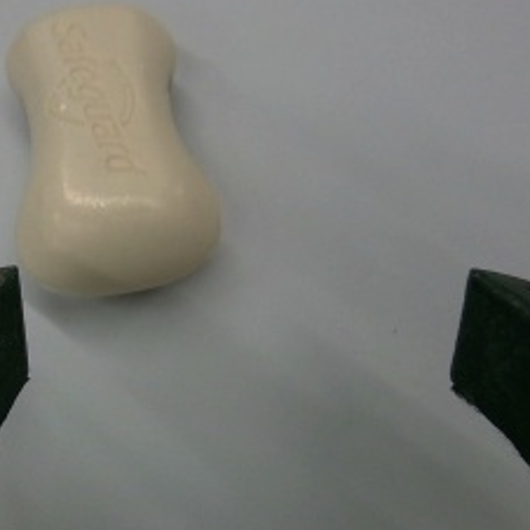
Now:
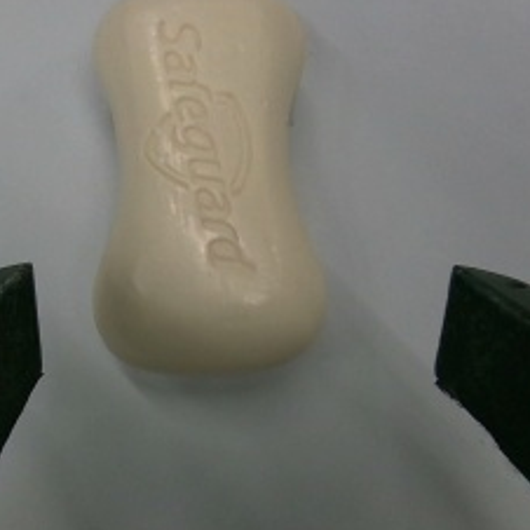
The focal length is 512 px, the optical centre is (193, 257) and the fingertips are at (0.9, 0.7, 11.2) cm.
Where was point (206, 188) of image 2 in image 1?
[99, 123]
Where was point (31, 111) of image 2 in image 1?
out of view
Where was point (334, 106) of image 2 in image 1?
[212, 98]
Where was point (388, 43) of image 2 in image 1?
[247, 53]
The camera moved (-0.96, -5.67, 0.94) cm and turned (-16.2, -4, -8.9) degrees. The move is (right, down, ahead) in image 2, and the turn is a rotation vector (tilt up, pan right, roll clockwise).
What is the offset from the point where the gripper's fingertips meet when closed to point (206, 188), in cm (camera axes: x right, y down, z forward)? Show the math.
Match in image 1: (99, 123)
Lens distortion: small
Corrected for the turn = (99, 123) rotated by (16.2, 4, 8.9) degrees = (162, -59)
Disparity in y = -59 − 188 = -247 px
Pixels from centre = -59 − 257 = -316 px
Depth = (focal length × move down − pixels from centre × move ahead) ÷ disparity = (512 × (-5.67) − (-316) × 0.94) ÷ (-247) = (-2903.04 − (-297.04)) ÷ (-247) = -2606 ÷ (-247) = 10.6 cm
Right of the camera = (x − centre x) × depth ÷ focal length = (206 − 193) × 10.6 ÷ 512 = 0.3 cm
Down from the camera = (y − centre y) × depth ÷ focal length = (188 − 257) × 10.6 ÷ 512 = -1.4 cm
Offset = (right, down, depth) − fingertips = (0.3, -1.4, 10.6) − (0.9, 0.7, 11.2) = (-0.6, -2.1, -0.6) cm
Is that point where the fingertips would close? no
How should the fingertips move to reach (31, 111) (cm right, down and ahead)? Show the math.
Match in image 1: out of view, so can't triangulate
Depth ≈ 14.1 cm
Right of the camera = (x − centre x) × depth ÷ focal length = (31 − 193) × 14.1 ÷ 512 = -4.5 cm
Down from the camera = (y − centre y) × depth ÷ focal length = (111 − 257) × 14.1 ÷ 512 = -4.0 cm
Offset = (right, down, depth) − fingertips = (-4.5, -4.0, 14.1) − (0.9, 0.7, 11.2) = (-5.4, -4.7, 2.9) cm
Is that point where the fingertips would close? no
